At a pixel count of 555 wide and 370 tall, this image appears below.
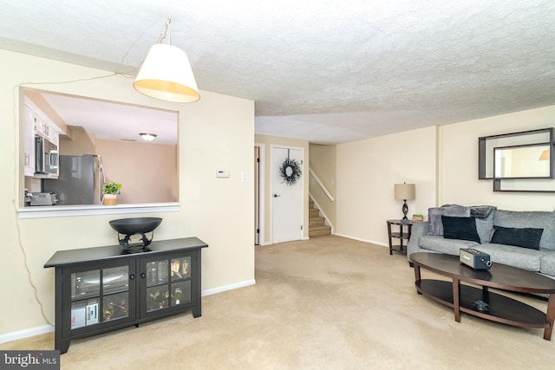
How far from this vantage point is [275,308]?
8.17ft

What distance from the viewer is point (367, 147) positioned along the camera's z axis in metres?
5.47

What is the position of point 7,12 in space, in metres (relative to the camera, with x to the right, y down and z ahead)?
(-1.54, -0.98, 1.48)

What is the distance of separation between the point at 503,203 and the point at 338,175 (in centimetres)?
308

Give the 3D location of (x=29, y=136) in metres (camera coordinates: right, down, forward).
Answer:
(-2.63, -0.52, 2.77)

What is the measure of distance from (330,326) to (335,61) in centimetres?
216

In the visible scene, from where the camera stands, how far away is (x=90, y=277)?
1.95 m

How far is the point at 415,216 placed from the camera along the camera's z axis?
4.40 metres

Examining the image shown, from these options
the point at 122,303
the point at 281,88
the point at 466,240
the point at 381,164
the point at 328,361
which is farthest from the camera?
the point at 381,164

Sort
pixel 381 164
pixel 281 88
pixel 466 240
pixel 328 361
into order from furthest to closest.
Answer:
pixel 381 164
pixel 466 240
pixel 281 88
pixel 328 361

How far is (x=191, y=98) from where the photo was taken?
1.60 meters

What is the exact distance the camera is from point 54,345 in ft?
6.24

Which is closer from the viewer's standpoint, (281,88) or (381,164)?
(281,88)

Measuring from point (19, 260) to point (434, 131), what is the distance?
535cm

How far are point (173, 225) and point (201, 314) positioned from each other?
88 centimetres

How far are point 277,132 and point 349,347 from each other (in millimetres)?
3704

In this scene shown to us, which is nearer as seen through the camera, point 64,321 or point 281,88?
point 64,321

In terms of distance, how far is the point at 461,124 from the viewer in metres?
4.08

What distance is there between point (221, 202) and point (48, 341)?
175cm

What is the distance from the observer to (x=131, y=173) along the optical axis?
6.37 meters

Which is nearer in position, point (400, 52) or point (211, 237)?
point (400, 52)

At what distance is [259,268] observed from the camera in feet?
12.1

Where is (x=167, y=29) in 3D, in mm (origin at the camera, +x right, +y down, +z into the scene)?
(-674, -954, 1602)
